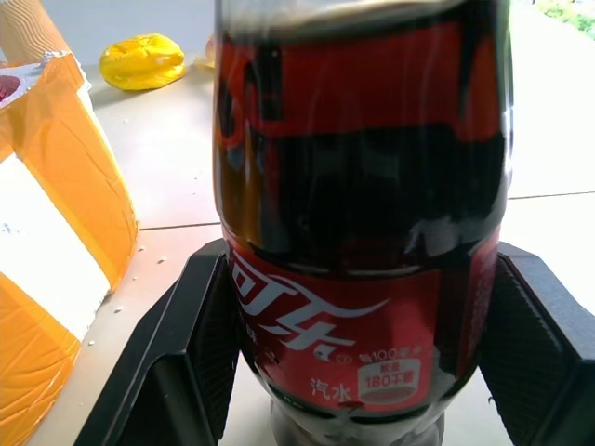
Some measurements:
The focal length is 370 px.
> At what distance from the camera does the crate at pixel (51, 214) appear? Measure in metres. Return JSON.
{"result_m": 0.149}
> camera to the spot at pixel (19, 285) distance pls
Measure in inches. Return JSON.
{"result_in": 5.1}
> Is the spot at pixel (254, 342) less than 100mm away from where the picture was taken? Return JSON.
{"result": true}
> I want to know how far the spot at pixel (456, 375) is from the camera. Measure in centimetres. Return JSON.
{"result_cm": 6.7}
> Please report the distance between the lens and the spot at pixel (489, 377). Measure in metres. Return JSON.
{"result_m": 0.074}
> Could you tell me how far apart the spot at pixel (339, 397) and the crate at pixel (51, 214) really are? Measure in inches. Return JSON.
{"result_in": 5.6}
